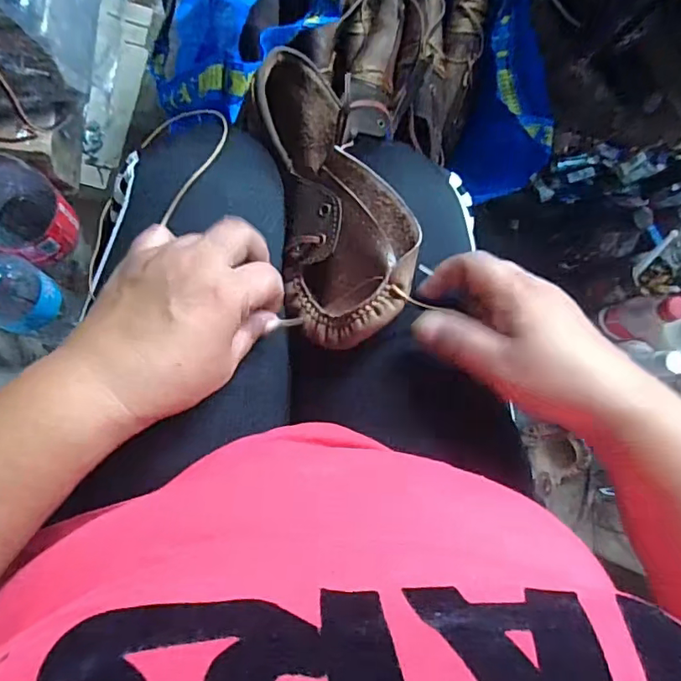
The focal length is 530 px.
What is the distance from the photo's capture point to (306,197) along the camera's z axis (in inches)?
14.16

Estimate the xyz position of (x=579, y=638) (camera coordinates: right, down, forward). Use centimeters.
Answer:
(6.8, 8.6, 15.1)

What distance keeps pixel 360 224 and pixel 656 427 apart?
20.0 cm

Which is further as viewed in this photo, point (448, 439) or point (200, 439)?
point (448, 439)

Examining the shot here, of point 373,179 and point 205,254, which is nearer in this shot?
point 205,254

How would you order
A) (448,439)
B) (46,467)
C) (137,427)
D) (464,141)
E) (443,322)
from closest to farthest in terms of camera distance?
1. (46,467)
2. (137,427)
3. (443,322)
4. (448,439)
5. (464,141)

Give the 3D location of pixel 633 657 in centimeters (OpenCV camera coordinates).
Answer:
(8.1, 8.8, 14.5)

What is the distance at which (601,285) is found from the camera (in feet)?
2.601

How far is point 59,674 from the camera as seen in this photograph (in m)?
0.132

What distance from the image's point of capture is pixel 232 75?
44.5 cm

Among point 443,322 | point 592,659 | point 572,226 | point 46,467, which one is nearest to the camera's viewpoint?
point 592,659

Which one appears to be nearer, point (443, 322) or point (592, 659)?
point (592, 659)

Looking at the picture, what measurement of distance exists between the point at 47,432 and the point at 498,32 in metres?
0.608

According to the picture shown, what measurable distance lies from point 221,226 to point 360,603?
20.5 centimetres

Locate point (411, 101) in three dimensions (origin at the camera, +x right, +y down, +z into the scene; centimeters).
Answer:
(8.1, -27.5, 62.4)

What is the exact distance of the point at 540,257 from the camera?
2.763ft

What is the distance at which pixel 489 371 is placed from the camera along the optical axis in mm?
292

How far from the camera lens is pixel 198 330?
0.838 feet

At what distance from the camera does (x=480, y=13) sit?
2.049ft

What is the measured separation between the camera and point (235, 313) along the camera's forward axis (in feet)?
0.890

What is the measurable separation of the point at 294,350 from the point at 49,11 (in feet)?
1.276

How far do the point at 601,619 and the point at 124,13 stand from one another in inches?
37.31
